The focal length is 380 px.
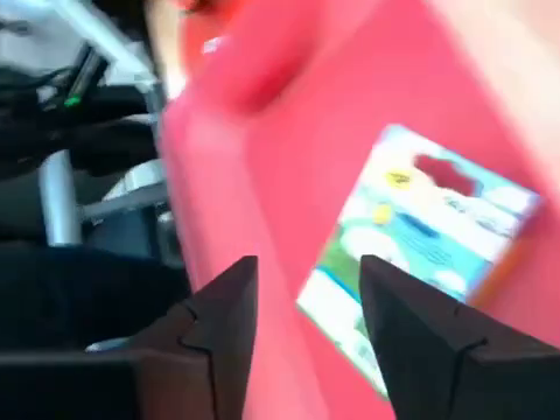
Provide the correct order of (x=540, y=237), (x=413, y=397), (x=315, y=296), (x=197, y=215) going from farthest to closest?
(x=197, y=215) → (x=315, y=296) → (x=540, y=237) → (x=413, y=397)

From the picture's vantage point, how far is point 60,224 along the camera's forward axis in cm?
80.9

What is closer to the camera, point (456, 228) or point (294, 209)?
point (456, 228)

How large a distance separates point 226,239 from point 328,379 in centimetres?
11.4

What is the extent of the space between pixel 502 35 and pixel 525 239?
0.098 meters

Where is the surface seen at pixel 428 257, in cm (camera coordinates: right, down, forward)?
(7.1, 2.3, 18.1)

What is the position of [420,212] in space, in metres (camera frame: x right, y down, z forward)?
(0.069, 0.001, 0.187)

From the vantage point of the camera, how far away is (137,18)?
445 millimetres

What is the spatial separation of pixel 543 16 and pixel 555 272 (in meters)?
0.114

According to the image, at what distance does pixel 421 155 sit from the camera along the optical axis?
0.637 ft

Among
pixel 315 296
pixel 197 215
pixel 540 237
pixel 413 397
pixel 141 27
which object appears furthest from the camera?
pixel 141 27

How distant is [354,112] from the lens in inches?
9.46

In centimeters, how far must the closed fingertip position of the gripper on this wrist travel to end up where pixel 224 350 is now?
4.8

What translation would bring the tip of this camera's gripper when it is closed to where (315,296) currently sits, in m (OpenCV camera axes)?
(0.011, 0.033, 0.118)

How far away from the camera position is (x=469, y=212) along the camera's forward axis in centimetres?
17.0

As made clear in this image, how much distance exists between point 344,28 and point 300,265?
0.160 m

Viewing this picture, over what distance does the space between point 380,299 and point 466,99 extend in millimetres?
146

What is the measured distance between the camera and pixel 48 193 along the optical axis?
820 mm

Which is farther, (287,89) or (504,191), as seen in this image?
(287,89)

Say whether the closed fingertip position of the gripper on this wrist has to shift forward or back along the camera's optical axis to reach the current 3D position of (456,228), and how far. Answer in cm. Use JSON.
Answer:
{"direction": "forward", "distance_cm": 6.1}

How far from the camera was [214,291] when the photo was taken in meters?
0.079

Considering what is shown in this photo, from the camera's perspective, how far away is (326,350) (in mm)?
244

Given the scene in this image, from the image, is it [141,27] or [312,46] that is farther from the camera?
[141,27]

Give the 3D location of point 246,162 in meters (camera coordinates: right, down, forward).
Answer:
(-0.027, -0.038, 0.307)

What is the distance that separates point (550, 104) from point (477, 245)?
7.0 cm

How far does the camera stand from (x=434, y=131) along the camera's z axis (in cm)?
20.3

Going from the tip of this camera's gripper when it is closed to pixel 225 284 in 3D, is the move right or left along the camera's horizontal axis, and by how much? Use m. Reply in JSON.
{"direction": "left", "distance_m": 0.022}
